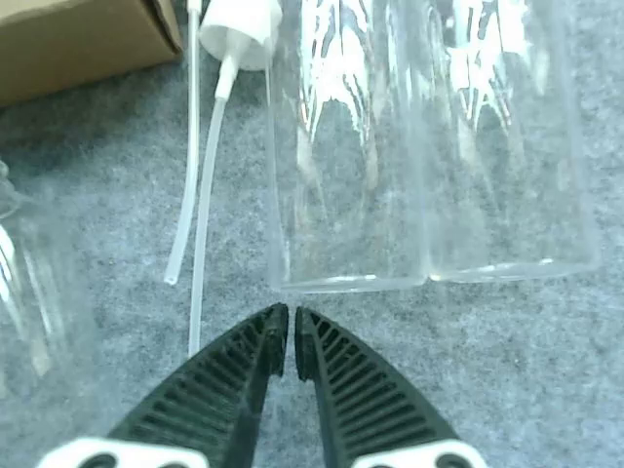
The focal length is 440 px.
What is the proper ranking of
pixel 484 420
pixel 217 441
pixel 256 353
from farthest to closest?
pixel 484 420 → pixel 256 353 → pixel 217 441

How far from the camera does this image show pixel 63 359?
0.447 ft

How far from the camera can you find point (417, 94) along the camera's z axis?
0.480 ft

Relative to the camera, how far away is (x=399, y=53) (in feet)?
0.488

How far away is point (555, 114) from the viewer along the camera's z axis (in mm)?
145

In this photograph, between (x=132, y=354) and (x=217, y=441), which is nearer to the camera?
(x=217, y=441)

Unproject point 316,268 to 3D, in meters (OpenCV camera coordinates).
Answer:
(-0.002, 0.011, 0.139)

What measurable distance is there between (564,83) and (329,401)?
12.9 centimetres

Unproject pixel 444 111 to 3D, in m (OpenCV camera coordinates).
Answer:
(0.040, -0.041, 0.145)

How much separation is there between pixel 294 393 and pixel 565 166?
0.367ft

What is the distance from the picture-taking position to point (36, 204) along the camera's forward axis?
5.65 inches

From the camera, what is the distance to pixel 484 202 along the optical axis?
0.141m

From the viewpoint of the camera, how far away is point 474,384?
133 millimetres

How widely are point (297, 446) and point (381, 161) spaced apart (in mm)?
92

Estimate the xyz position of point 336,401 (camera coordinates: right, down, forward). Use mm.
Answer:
(3, 34, 90)

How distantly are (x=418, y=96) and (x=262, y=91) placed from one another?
5.2cm

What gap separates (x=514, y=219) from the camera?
0.140 meters

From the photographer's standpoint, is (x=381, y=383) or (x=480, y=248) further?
(x=480, y=248)

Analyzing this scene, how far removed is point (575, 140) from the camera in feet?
0.471

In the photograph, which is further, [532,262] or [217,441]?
[532,262]

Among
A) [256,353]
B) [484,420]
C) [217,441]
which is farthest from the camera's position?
[484,420]

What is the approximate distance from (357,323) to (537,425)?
6.1cm

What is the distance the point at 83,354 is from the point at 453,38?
157 mm
